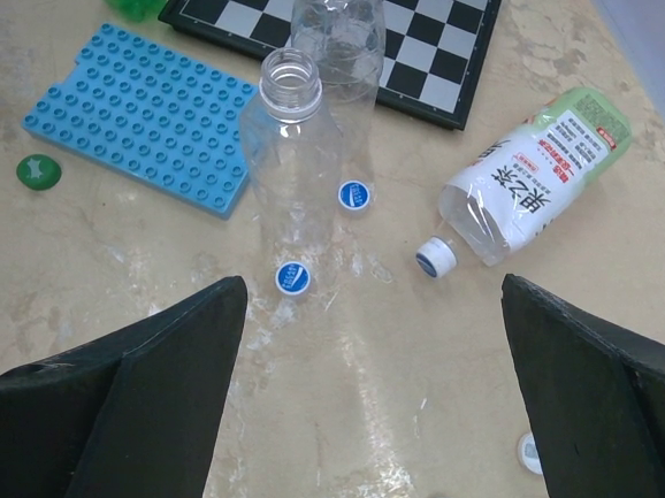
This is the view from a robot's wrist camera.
Told to pick the object farther left in the photo, which should the robot choose: the labelled bottle @ <499, 202> or the green cap @ <39, 173>?
A: the labelled bottle
B: the green cap
-> B
If this photo were printed on clear film and viewed from the front, would the labelled bottle @ <499, 202> be on the right or left of the green cap @ <39, 173>?
A: left
B: right
-> B
